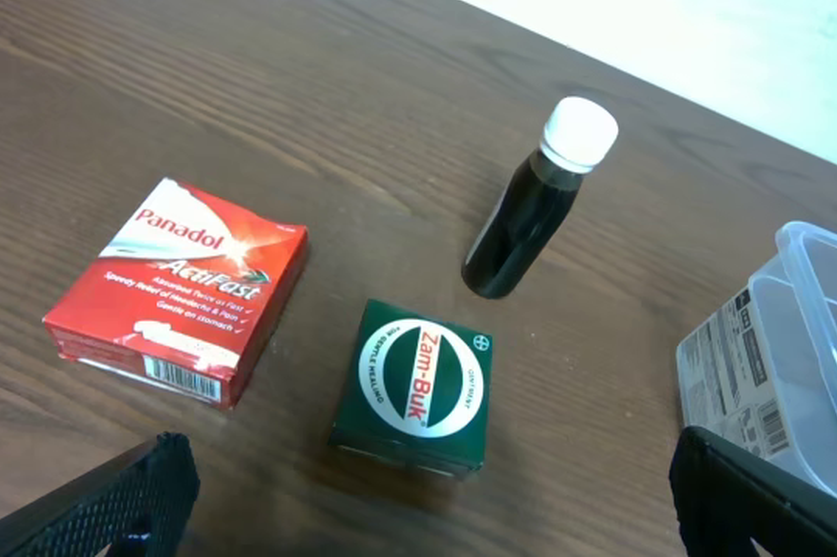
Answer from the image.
To centre the container at (809, 337) by trimming the frame, which side should I trim, left or right?
Answer:
left
If a list named the small green Zam-Buk box at (412, 411) as the bulky one and the white cap at (581, 128) as the compact one, would the list contain an error?
Answer:
no
